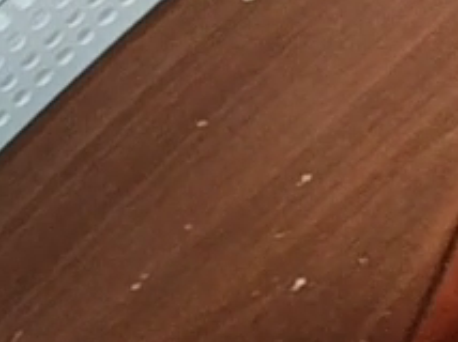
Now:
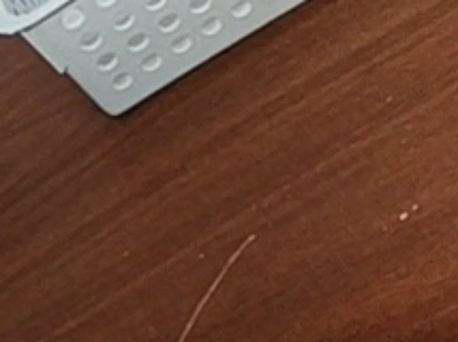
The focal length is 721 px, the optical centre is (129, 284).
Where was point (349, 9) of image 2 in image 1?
[72, 116]
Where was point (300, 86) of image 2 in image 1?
[39, 195]
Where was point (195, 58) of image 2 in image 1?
out of view
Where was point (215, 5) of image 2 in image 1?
out of view
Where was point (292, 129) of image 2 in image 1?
[37, 233]
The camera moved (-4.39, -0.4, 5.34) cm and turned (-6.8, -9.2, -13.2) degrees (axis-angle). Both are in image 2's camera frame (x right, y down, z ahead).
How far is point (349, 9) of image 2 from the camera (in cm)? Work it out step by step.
In image 1: (72, 116)
Lens distortion: too large to triangulate
Estimated depth ≈ 28.9 cm
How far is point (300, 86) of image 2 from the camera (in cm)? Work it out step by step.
In image 1: (39, 195)
Lens distortion: too large to triangulate
Estimated depth ≈ 28.6 cm
